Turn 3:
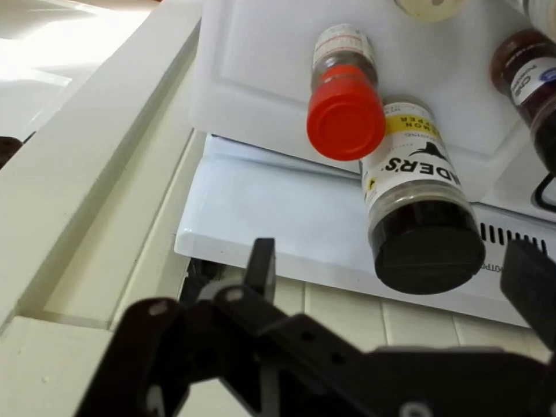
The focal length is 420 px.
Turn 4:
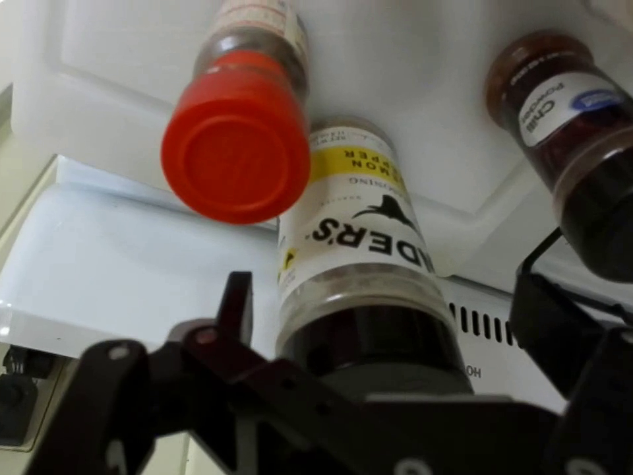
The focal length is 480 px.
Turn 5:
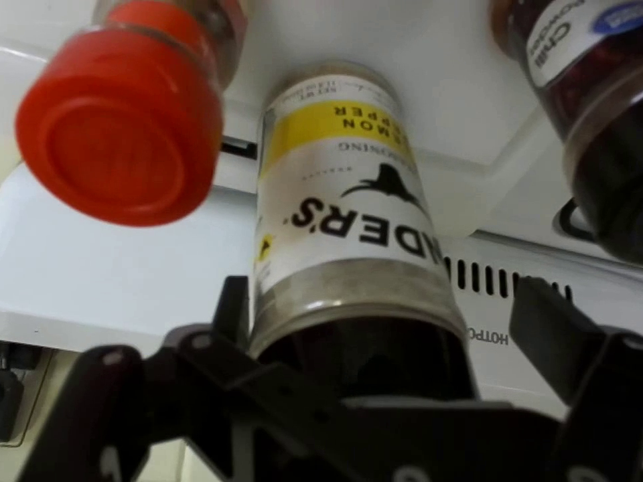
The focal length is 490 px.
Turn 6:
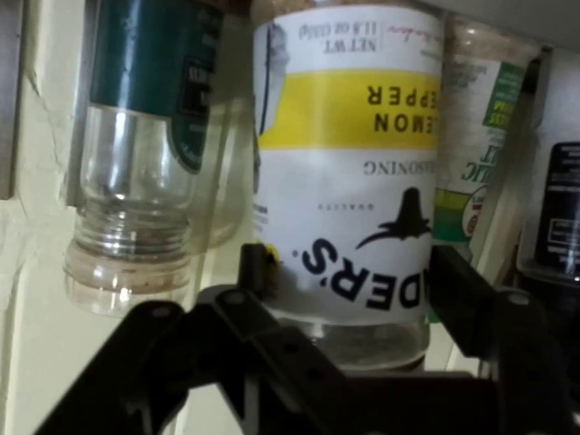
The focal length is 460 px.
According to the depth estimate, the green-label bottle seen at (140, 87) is 15.1 cm from the camera.
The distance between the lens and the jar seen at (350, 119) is 13.6 cm.
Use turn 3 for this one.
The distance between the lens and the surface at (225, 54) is 33.0 cm.
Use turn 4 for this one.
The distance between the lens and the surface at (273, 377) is 9.2 cm.
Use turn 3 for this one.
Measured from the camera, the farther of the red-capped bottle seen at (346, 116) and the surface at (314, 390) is the red-capped bottle seen at (346, 116).
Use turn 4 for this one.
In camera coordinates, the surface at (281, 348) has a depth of 17.0 cm.
